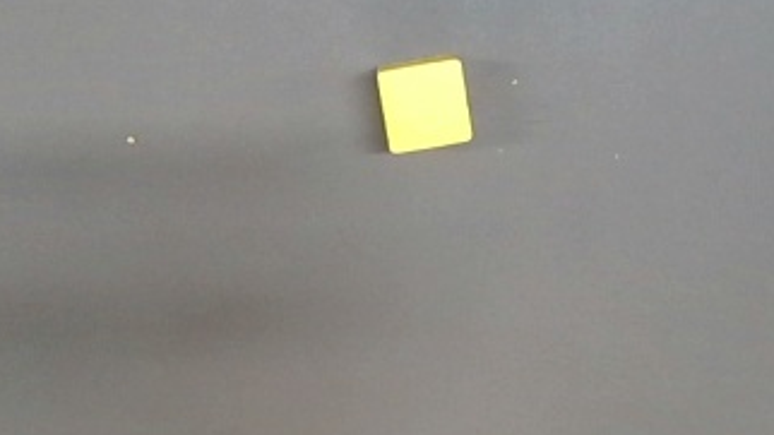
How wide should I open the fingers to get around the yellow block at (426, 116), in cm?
5.1 cm

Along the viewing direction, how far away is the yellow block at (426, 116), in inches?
21.7 in

